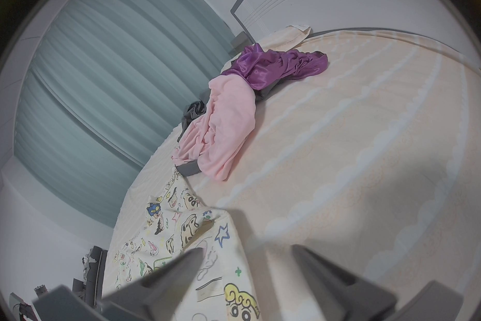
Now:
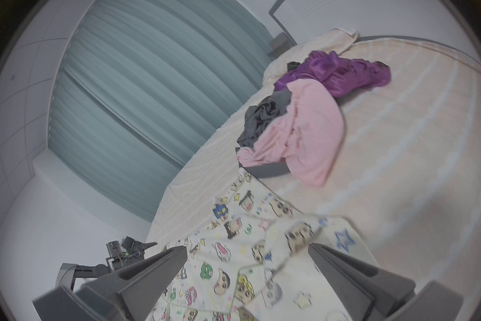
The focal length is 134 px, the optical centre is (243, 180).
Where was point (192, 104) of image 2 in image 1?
[151, 103]
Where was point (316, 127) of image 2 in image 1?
[226, 121]
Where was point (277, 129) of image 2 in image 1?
[198, 127]
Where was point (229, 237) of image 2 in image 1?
[156, 233]
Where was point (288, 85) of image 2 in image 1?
[210, 83]
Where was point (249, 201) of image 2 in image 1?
[175, 198]
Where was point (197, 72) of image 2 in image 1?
[156, 71]
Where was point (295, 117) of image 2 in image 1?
[211, 114]
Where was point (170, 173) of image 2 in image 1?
[131, 177]
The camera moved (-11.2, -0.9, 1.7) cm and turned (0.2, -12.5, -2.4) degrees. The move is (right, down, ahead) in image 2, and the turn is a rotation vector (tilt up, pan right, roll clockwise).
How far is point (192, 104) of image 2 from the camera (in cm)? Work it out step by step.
In image 1: (151, 103)
Lens distortion: too large to triangulate
Estimated depth ≈ 122.9 cm
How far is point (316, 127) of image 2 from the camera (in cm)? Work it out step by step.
In image 1: (226, 121)
Lens distortion: too large to triangulate
Estimated depth ≈ 22.3 cm
